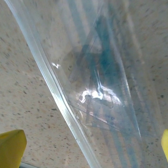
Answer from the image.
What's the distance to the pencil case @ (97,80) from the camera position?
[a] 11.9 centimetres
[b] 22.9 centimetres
a
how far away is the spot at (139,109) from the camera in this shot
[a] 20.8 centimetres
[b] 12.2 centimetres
b
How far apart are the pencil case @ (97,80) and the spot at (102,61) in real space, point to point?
1.7 centimetres.
